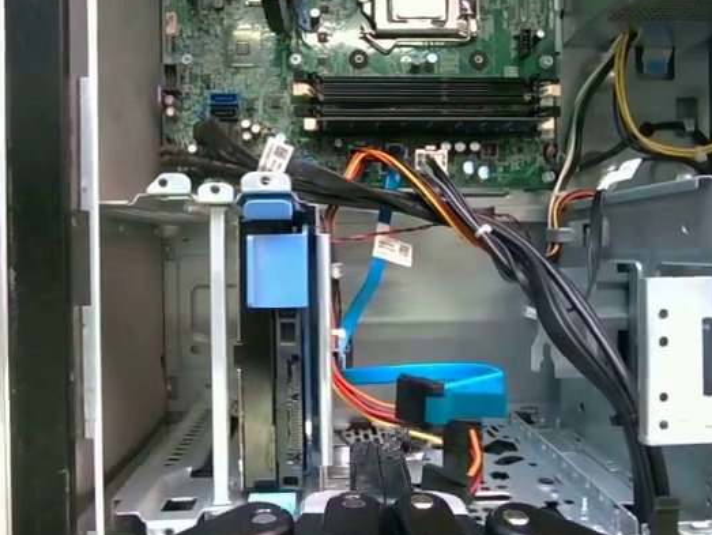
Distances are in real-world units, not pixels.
Query: The point at [490, 204] from the point at [25, 338], distance?
Result: about 0.270 meters
Query: How much larger is the depth of the point at [135, 519] than that of the point at [454, 395]?
Result: about 0.025 meters
Query: Distance from the point at [135, 519] to the point at [384, 116]?
Result: about 0.246 meters
Query: Estimate the true distance between the point at [215, 259] and the point at [454, 395].
Result: about 0.095 meters
Query: How much deeper does the point at [490, 204] sit in the image than the point at [215, 259]?
Result: about 0.156 meters
